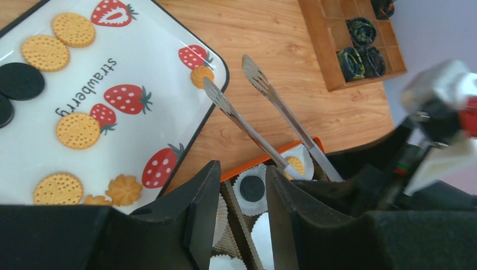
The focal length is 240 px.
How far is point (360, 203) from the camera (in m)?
0.174
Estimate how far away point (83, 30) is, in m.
0.333
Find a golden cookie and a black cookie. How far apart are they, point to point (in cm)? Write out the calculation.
Golden cookie: at (45, 53), depth ≈ 30.6 cm
Black cookie: at (22, 80), depth ≈ 28.8 cm
Difference in the image plane ≈ 4.1 cm
Depth difference = 30.6 - 28.8 = 1.8 cm
Straight-line distance = sqrt(difference in the image plane^2 + depth difference^2) = sqrt(4.1^2 + 1.8^2) = 4.5 cm
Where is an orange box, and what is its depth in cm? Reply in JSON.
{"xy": [230, 174], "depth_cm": 37.5}
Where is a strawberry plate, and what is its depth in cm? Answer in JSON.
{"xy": [128, 81], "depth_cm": 36.0}
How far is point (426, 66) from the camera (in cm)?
71.0
